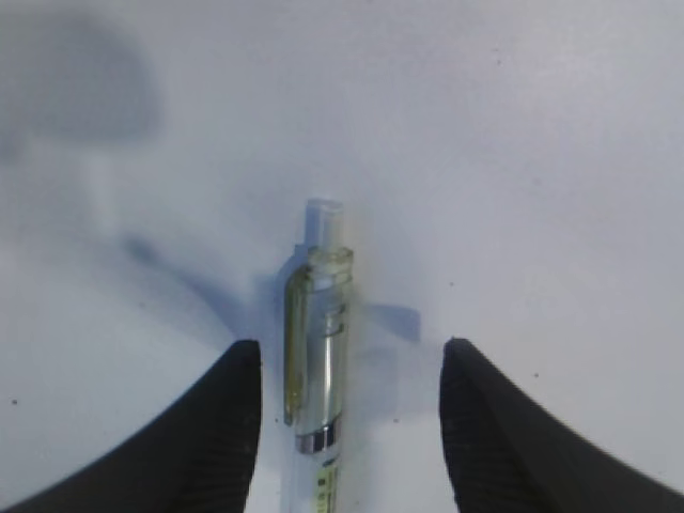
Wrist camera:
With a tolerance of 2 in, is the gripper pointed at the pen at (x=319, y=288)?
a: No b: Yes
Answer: b
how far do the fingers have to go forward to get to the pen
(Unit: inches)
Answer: 0.2 in.
